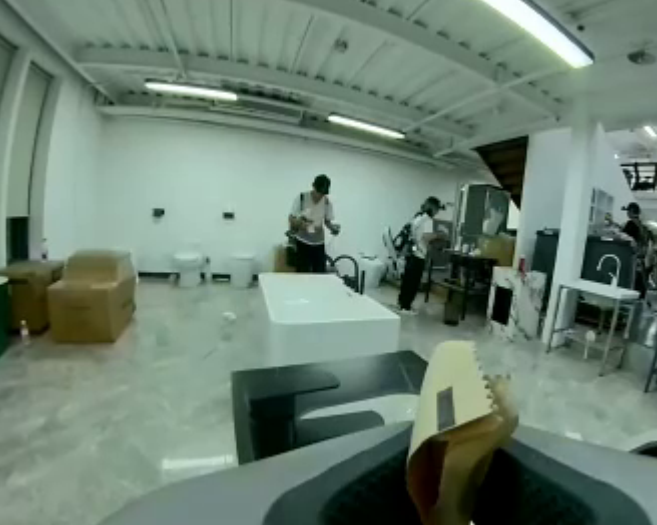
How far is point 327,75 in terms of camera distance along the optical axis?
4043mm

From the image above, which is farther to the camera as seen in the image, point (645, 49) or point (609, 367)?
point (609, 367)

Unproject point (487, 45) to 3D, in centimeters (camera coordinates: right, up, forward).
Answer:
(141.9, 228.4, 242.7)

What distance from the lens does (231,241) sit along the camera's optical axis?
5879 millimetres

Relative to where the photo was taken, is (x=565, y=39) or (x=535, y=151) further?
(x=535, y=151)

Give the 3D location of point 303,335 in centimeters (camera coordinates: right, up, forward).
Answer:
(-15.0, -40.8, 175.0)

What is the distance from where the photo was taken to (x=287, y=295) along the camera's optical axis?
2370mm

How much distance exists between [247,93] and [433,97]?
9.740ft

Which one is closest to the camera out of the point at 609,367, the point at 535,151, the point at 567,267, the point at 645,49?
the point at 645,49

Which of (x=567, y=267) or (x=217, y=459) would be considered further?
(x=567, y=267)

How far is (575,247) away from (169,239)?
6.384m

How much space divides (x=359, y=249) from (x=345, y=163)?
5.687 feet

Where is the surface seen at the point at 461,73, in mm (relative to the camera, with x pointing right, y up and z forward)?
(1446, 2375, 3135)

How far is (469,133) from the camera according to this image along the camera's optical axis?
4721 mm

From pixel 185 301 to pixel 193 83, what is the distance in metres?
3.092

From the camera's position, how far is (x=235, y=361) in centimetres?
268.4

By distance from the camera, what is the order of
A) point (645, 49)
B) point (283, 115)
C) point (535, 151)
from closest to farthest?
1. point (645, 49)
2. point (535, 151)
3. point (283, 115)

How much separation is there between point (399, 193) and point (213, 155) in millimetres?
3614

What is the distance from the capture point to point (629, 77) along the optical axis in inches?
72.19

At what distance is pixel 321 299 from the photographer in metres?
2.303

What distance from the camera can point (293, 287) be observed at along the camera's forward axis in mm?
2654

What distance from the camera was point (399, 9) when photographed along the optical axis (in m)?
2.309

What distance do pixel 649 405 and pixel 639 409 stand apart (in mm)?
158
